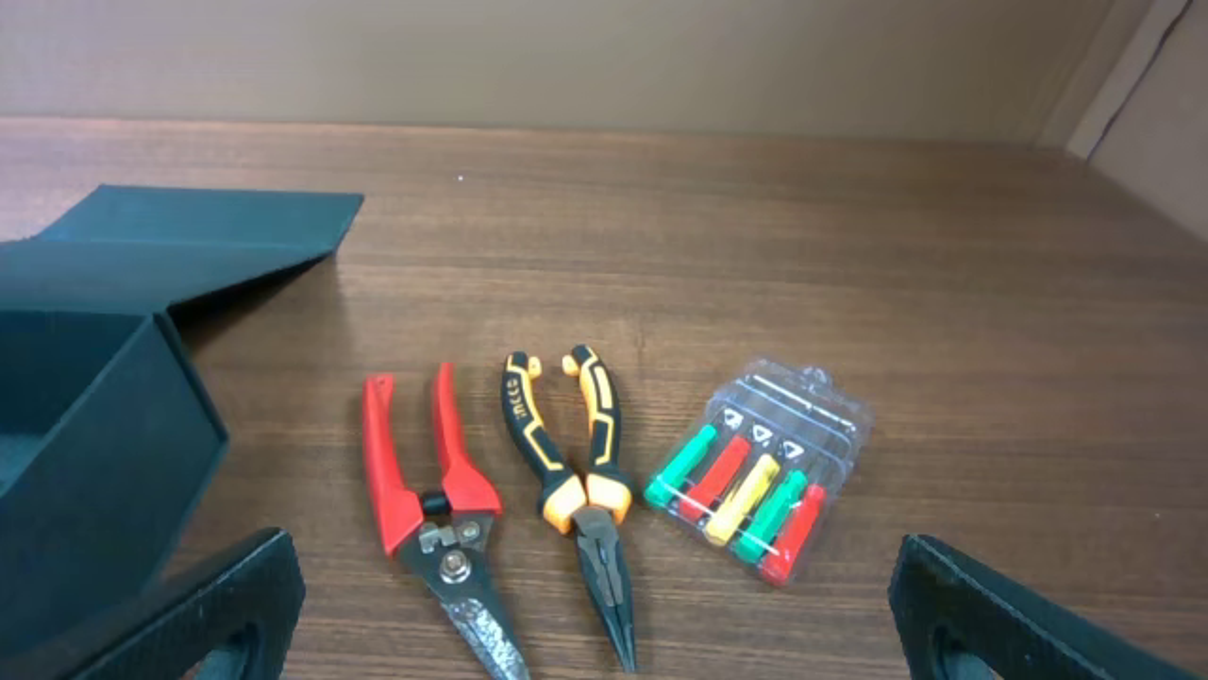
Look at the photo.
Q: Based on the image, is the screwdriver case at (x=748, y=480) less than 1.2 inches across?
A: No
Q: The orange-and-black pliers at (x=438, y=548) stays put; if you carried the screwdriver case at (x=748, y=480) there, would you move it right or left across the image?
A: left
